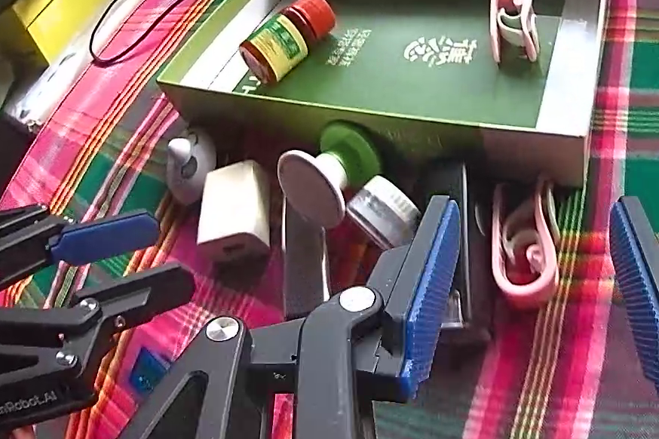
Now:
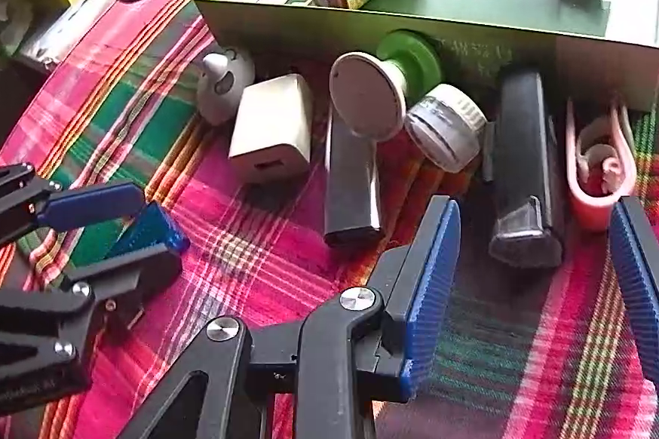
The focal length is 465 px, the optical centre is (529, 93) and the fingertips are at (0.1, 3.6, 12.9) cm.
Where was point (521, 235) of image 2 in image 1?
[446, 326]
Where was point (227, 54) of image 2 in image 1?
[190, 138]
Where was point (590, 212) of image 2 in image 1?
[514, 298]
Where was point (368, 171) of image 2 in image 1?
[319, 255]
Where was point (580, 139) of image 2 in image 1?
[506, 226]
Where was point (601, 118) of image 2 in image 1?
[526, 203]
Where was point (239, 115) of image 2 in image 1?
[204, 199]
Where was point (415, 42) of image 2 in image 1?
[353, 133]
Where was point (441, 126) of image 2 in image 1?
[376, 219]
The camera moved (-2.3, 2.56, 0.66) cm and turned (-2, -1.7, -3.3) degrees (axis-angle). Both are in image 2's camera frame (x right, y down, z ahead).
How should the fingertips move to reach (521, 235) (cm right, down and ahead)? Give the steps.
Match in image 1: (446, 326)
Lens distortion: too large to triangulate
Depth ≈ 12.2 cm
Right of the camera = (x − centre x) × depth ÷ focal length = (521 − 529) × 12.2 ÷ 465 = -0.2 cm
Down from the camera = (y − centre y) × depth ÷ focal length = (235 − 93) × 12.2 ÷ 465 = 3.7 cm
Offset = (right, down, depth) − fingertips = (-0.2, 3.7, 12.2) − (0.1, 3.6, 12.9) = (-0.3, 0.1, -0.7) cm
Is that point where the fingertips would close? yes
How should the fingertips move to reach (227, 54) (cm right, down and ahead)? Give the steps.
Match in image 1: (190, 138)
Lens distortion: too large to triangulate
Depth ≈ 19.2 cm
Right of the camera ≈ -14.8 cm
Down from the camera ≈ -1.9 cm
Offset = (right, down, depth) − fingertips = (-14.8, -1.9, 19.2) − (0.1, 3.6, 12.9) = (-14.9, -5.5, 6.3) cm
Is that point where the fingertips would close? no
